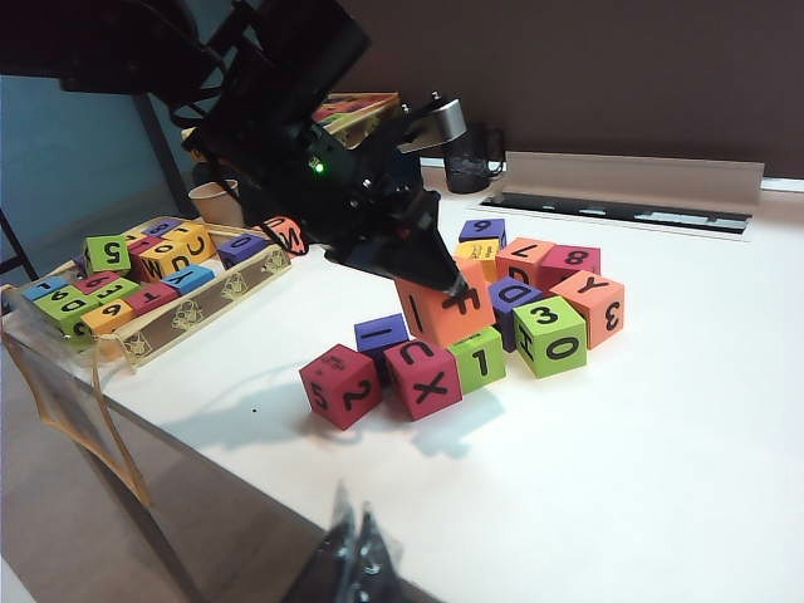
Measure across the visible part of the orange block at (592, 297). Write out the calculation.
Actual span ≈ 7.0 cm
Opposite edges: (576, 272), (616, 332)
Span in pixels = √((616 − 576)² + (332 − 272)²) = 72 px
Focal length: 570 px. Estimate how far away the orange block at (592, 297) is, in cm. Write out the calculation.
Distance = focal length × actual span / span in pixels = 570 × 7.0 / 72 = 55.4 cm
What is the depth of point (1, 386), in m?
2.05
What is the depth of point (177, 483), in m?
1.49
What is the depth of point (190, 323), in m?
0.72
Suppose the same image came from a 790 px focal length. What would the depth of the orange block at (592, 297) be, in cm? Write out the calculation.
Distance = focal length × actual span / span in pixels = 790 × 7.0 / 72 = 76.8 cm
